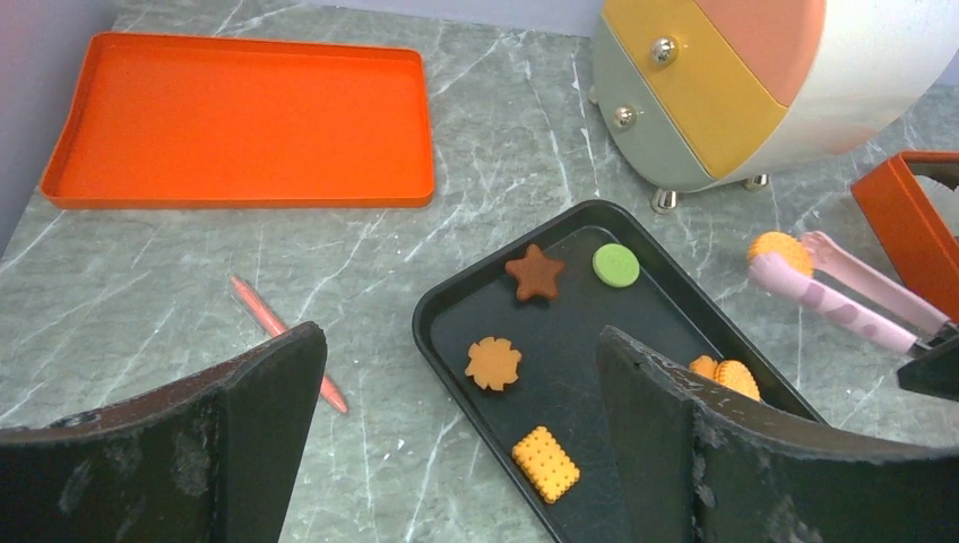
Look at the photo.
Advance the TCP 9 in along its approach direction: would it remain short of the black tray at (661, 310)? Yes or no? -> No
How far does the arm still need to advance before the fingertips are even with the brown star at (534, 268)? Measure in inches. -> Approximately 7.6 in
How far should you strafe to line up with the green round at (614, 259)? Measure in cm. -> Right 13.1 cm
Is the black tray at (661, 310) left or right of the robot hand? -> Right
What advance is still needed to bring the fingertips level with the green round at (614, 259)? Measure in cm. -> Approximately 21.9 cm
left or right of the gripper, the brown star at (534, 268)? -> Right
